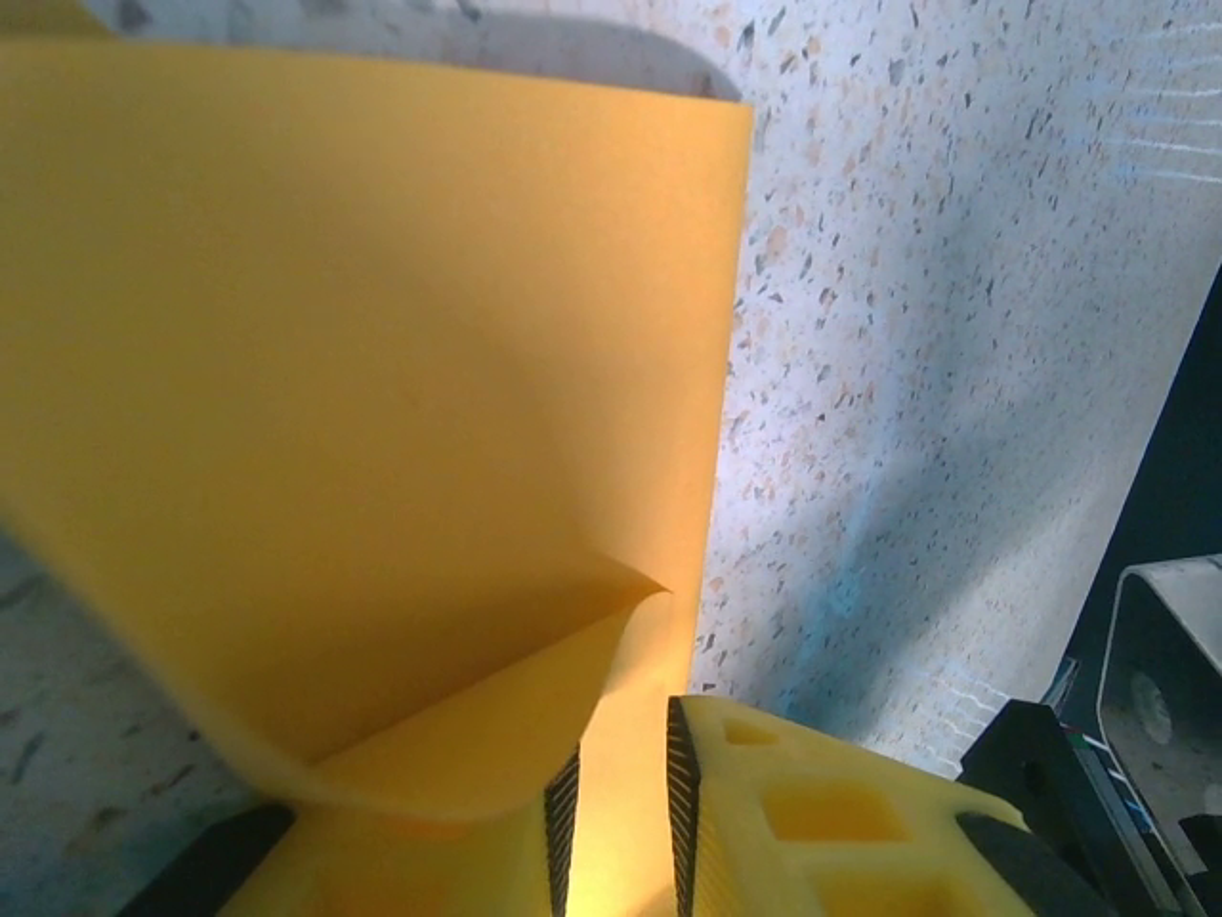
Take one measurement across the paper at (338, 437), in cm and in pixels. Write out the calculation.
Physical size ≈ 6.0 cm
Endpoints: (297, 834), (378, 61)
Size in pixels = √((378 - 297)² + (834 - 61)²) = 777 px
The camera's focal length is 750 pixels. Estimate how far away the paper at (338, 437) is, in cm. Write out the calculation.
Depth = focal length × physical size / size in pixels = 750 × 6.0 / 777 = 5.8 cm
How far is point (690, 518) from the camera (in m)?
0.096
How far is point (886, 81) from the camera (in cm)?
10.2
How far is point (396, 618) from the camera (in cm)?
6.7
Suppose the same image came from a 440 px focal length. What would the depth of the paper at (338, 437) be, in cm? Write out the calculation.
Depth = focal length × physical size / size in pixels = 440 × 6.0 / 777 = 3.4 cm
